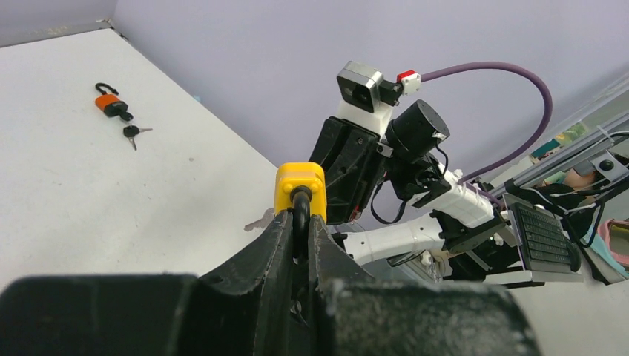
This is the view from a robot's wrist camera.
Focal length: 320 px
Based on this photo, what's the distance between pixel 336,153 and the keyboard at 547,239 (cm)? Around 71.4 cm, point to point.
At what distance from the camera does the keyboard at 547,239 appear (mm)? Maybe 764 mm.
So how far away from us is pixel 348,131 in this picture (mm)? About 324 mm from the camera.
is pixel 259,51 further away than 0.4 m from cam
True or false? True.
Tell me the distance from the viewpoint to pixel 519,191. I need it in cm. It's 74.9 cm away.
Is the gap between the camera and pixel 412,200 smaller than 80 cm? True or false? True.
